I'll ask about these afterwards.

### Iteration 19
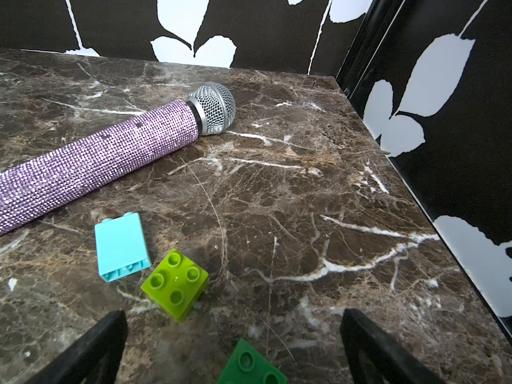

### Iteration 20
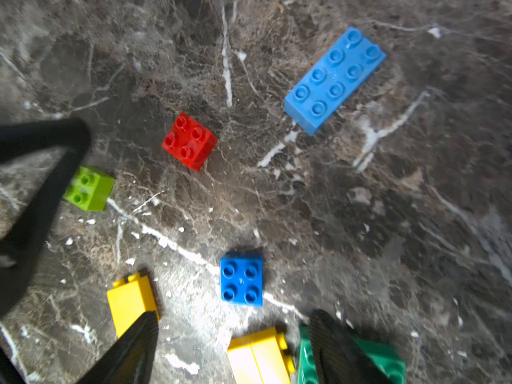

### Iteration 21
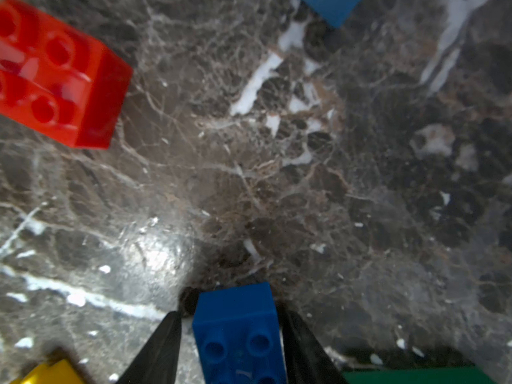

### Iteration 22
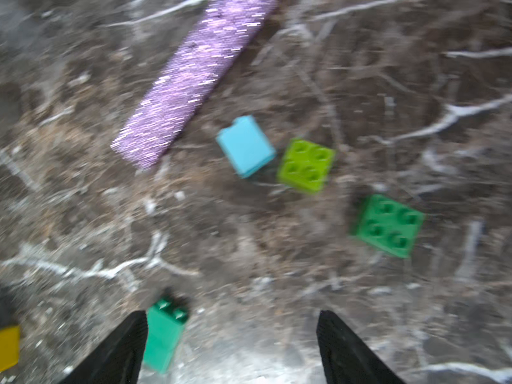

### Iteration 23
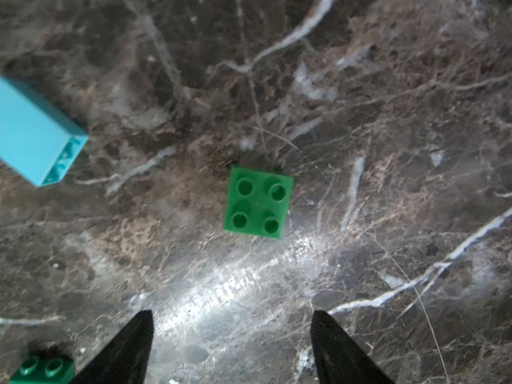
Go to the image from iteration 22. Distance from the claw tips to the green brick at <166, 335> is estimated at 4.2 inches.
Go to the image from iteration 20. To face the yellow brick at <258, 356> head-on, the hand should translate 0.8 inches to the right and 3.1 inches down.
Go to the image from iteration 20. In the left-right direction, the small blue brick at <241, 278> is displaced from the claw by 0.3 inches to the right.
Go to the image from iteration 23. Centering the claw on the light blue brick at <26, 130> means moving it 3.9 inches to the left and 2.7 inches up.
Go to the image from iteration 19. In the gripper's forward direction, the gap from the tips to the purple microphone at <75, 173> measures 3.7 inches.
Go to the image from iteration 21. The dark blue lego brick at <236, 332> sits 0.7 inches from the gripper's fingertips.
